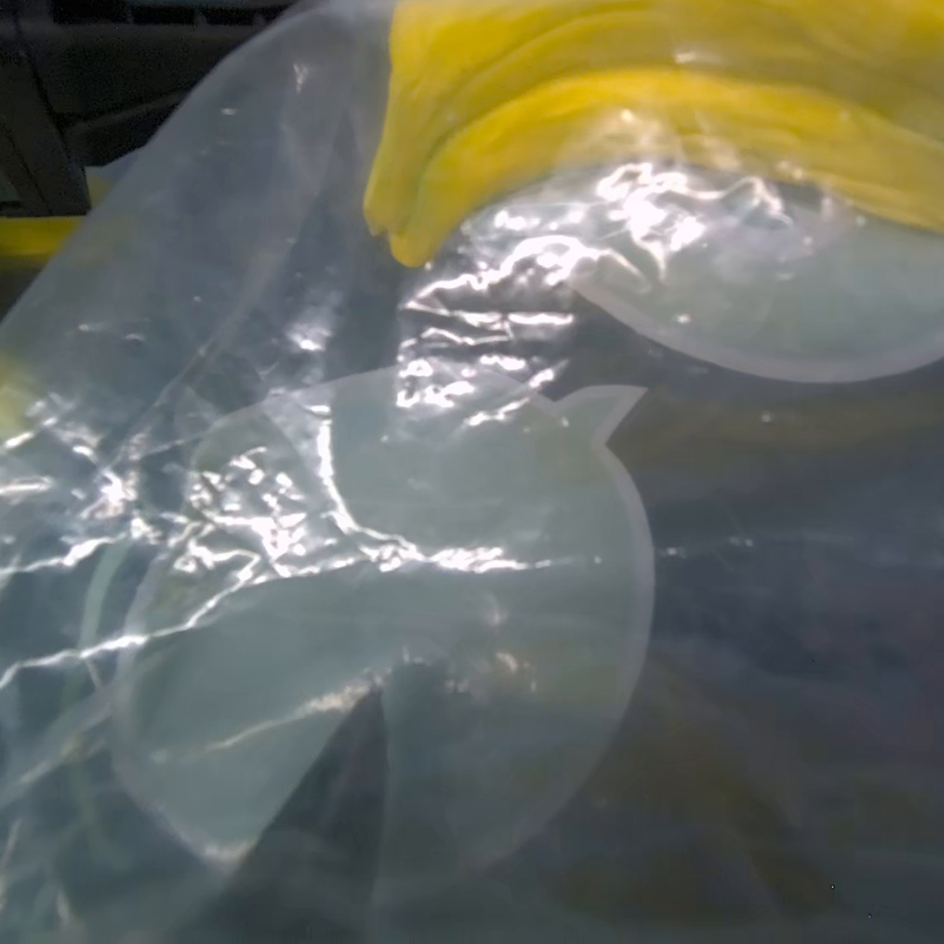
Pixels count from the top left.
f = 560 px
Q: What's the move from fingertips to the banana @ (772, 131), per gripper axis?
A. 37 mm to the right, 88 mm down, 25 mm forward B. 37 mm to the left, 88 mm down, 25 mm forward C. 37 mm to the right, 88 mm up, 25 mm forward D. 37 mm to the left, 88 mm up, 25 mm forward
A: C
